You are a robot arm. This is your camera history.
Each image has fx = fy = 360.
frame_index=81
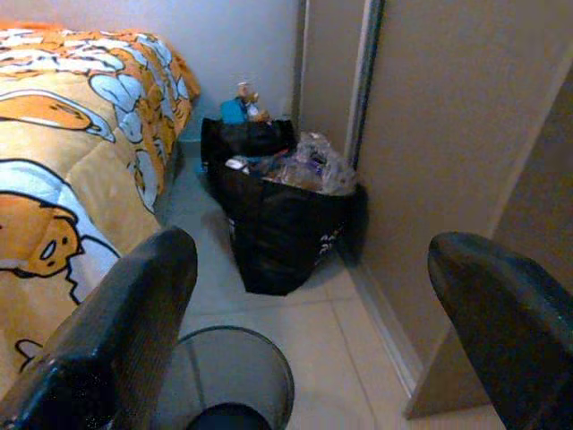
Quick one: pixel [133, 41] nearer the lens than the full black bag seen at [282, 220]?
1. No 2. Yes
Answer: 1. No
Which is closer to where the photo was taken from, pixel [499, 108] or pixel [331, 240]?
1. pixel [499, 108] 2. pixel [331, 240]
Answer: 1. pixel [499, 108]
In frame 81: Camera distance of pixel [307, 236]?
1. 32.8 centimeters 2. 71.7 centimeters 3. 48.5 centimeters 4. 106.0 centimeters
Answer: 4. 106.0 centimeters
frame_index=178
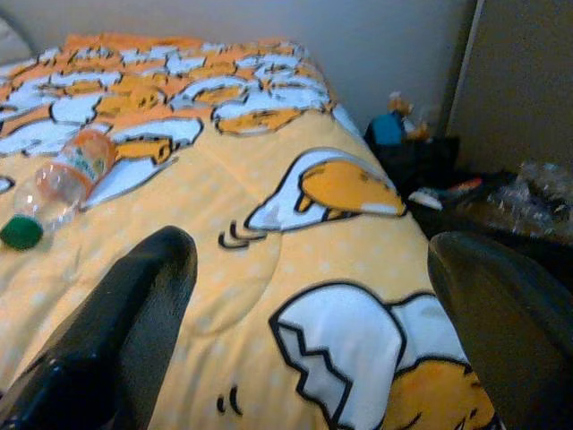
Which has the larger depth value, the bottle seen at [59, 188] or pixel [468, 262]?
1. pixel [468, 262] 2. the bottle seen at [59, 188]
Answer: 2. the bottle seen at [59, 188]
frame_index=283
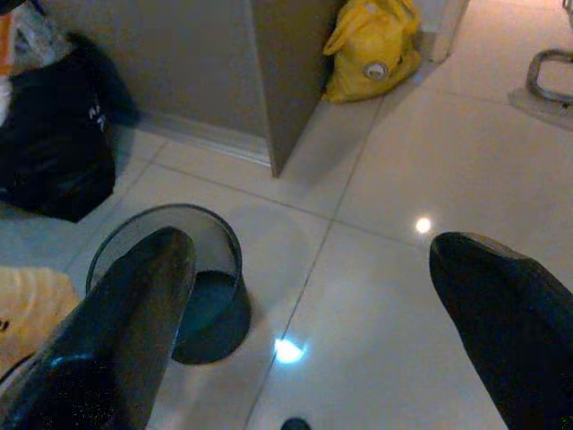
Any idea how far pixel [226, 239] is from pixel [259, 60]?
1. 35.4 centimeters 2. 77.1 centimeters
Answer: 1. 35.4 centimeters
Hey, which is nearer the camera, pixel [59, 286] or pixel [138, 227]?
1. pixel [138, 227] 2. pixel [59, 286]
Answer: 2. pixel [59, 286]
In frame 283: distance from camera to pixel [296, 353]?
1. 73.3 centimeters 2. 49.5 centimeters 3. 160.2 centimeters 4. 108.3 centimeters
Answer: 1. 73.3 centimeters
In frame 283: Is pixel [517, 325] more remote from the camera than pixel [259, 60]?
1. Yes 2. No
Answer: 2. No
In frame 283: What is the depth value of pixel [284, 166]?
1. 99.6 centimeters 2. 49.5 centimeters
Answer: 1. 99.6 centimeters
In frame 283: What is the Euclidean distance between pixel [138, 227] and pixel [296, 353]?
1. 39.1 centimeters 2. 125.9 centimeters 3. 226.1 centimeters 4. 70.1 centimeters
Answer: 1. 39.1 centimeters
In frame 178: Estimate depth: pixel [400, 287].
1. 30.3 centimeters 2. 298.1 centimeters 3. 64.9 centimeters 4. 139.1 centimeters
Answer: 1. 30.3 centimeters
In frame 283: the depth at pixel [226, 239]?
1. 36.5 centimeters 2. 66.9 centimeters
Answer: 2. 66.9 centimeters
